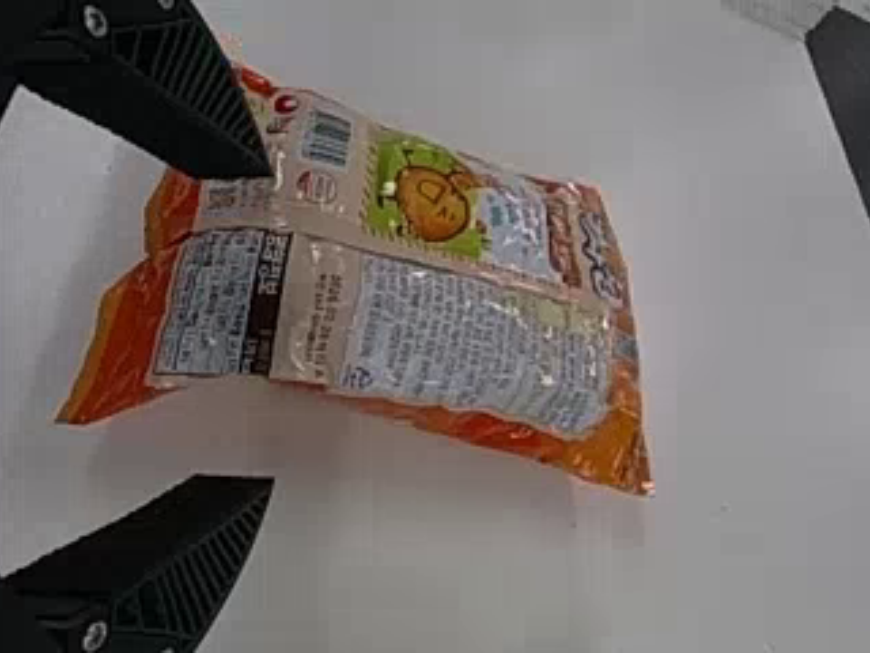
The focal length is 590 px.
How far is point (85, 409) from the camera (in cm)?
19.5
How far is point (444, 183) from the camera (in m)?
0.254
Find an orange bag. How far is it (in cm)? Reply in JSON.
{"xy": [395, 278], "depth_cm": 22.1}
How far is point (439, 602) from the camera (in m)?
0.242
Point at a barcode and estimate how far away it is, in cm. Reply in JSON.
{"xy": [327, 134], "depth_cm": 23.6}
